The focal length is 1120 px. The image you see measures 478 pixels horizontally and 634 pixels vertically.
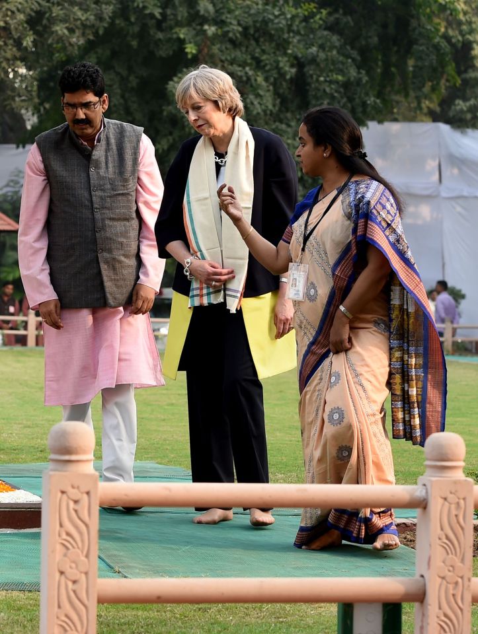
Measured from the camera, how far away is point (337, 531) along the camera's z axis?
4.72 meters

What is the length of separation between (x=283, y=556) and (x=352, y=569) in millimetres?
336

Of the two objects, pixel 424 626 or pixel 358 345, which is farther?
pixel 358 345

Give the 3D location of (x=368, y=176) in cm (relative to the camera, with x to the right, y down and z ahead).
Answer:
(55, -60, 478)

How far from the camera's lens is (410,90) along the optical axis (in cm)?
2814

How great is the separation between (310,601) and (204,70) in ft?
9.90

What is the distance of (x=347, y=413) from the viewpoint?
15.0 ft

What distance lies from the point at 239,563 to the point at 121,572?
49 centimetres

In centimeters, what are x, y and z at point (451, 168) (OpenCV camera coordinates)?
(568, -399, 2997)

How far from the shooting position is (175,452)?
891cm

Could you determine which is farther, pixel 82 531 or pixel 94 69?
pixel 94 69

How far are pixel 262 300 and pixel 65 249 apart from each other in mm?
1003

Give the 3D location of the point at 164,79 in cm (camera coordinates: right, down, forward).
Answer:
(-166, -527, 2484)

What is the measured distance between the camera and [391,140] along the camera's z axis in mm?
29375

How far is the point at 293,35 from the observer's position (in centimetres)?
2467

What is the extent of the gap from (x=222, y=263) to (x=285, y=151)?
0.66 meters

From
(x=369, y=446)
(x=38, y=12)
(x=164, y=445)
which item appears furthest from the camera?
(x=38, y=12)

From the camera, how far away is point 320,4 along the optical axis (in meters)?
27.2

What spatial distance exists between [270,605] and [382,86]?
2495 centimetres

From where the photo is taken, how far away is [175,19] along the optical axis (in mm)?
23453

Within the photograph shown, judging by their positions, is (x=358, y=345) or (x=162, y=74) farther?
(x=162, y=74)

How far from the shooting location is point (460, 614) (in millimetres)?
2918

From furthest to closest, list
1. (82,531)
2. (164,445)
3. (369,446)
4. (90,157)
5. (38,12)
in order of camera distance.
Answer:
(38,12)
(164,445)
(90,157)
(369,446)
(82,531)
